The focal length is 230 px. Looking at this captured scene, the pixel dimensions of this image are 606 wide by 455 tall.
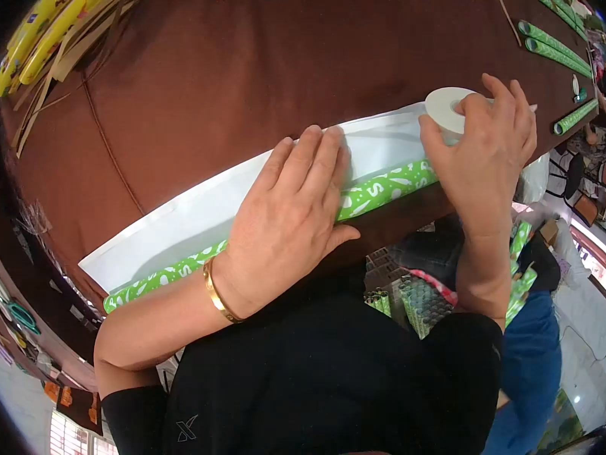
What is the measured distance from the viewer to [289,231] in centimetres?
16.7

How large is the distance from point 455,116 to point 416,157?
0.07 metres

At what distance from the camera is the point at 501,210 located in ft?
0.45

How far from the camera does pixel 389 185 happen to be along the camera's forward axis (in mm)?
214

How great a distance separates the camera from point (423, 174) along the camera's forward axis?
213mm

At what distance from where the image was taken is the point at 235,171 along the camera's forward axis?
0.20 metres

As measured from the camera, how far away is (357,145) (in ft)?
0.70

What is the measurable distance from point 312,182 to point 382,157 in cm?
9.8

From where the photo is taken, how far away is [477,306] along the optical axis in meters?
0.22

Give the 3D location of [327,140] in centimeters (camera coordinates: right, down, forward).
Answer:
(2.0, -7.5, 18.9)

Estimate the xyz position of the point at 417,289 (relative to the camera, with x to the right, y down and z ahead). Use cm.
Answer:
(45.1, 24.8, 81.9)

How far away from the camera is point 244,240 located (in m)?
0.17

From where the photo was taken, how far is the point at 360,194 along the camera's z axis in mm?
215

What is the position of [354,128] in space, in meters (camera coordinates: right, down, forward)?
(0.048, -0.094, 0.204)
